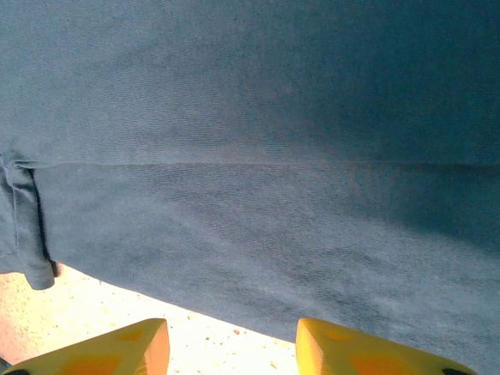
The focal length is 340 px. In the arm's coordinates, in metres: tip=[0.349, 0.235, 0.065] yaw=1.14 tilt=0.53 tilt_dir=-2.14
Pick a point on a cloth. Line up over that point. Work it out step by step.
Cloth: at (261, 165)
Spot straight below the gripper: (296, 251)
Gap right in the picture ≈ -0.017 m
Gap up in the picture ≈ 0.034 m
Picture right, in the arm's axes = (cos(yaw), sin(yaw)) = (cos(1.14), sin(1.14)) = (0.418, 0.909)
Picture up, in the arm's axes = (-sin(yaw), cos(yaw)) = (-0.909, 0.418)
Move = gap right · picture right + gap up · picture up = -0.017 · (0.418, 0.909) + 0.034 · (-0.909, 0.418) = (-0.038, -0.001) m
Goal = tip + move = (0.349, 0.235) + (-0.038, -0.001) = (0.311, 0.234) m
Distance to move = √((-0.038)² + (-0.001)²) = 0.038 m
Lined up already (within 0.02 m)? 0.038 ≥ 0.02, so no
